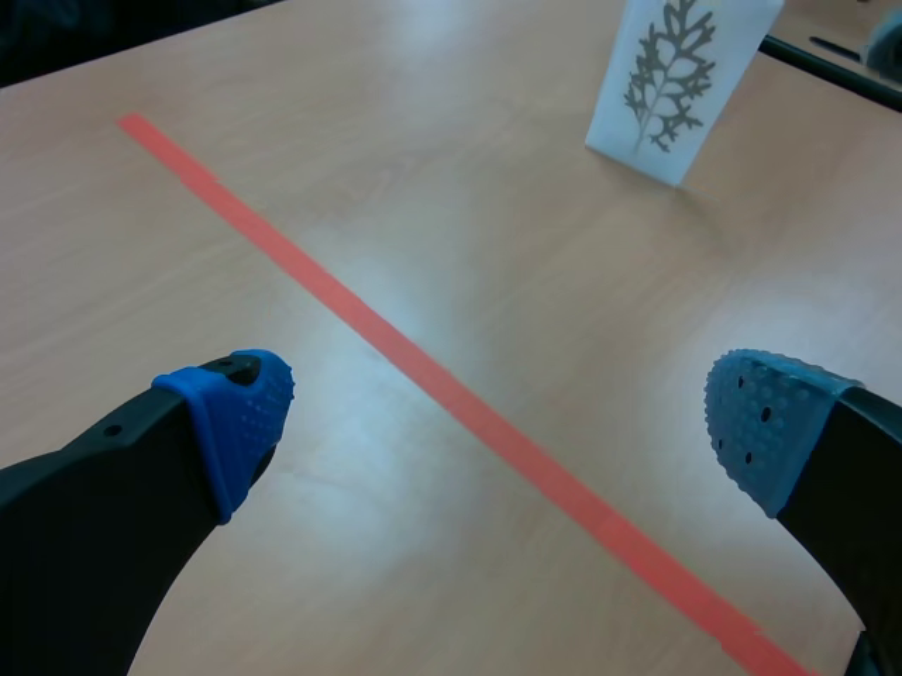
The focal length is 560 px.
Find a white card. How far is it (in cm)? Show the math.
Pixel: (680, 88)
Edge pixels: (616, 39), (731, 96)
Span in the image = √((731 − 616)² + (96 − 39)²) = 128 px
Physical span ≈ 9.3 cm
Distance from the camera = focal length × physical span ÷ span in the image = 560 × 9.3 ÷ 128 = 40.7 cm
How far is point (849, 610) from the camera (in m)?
0.27
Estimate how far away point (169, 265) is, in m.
0.35
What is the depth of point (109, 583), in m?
0.07
